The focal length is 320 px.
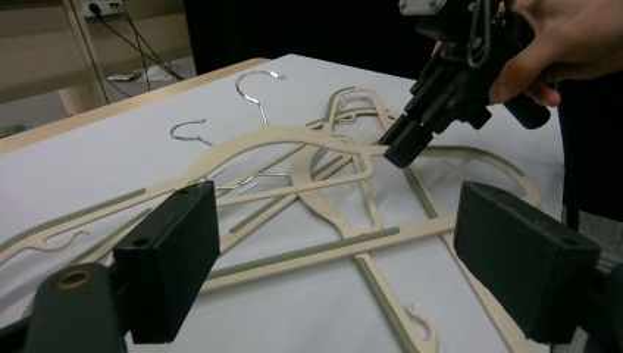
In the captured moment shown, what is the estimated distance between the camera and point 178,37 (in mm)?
1794

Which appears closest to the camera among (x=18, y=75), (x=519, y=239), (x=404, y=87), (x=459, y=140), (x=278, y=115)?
(x=519, y=239)

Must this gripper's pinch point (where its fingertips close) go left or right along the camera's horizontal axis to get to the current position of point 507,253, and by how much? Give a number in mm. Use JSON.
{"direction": "right", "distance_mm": 39}

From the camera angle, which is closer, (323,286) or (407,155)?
(323,286)

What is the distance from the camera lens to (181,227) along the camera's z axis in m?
0.075

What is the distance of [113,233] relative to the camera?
0.247 metres

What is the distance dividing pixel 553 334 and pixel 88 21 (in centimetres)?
192.9

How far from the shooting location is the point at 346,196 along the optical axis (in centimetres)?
29.6

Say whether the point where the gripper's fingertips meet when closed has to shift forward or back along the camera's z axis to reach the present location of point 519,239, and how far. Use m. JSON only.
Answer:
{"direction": "back", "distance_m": 0.039}

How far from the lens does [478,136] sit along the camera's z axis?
1.317 ft

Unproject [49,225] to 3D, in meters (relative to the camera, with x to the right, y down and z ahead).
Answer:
(-0.203, 0.038, 0.245)

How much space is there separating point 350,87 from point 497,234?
0.423m

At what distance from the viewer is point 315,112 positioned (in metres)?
0.444

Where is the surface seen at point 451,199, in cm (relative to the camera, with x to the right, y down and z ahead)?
(13.2, 2.1, 29.9)

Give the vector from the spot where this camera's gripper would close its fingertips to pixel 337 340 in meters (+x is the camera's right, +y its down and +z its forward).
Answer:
(0.006, 0.089, 0.073)

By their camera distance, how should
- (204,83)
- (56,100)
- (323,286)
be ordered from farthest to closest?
(56,100) > (204,83) > (323,286)

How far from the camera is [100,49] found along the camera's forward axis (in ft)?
5.054

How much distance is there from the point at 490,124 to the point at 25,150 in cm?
56.3

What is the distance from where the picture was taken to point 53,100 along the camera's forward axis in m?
2.031

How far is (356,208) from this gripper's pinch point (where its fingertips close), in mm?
174

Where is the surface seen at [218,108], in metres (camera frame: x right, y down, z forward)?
(-0.131, -0.097, 0.448)

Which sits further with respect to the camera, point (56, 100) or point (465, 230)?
point (56, 100)

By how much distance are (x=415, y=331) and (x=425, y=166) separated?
192mm

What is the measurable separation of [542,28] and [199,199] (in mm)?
293

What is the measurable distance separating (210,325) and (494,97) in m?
0.257

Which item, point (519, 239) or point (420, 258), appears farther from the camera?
point (420, 258)

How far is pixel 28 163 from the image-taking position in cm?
32.6
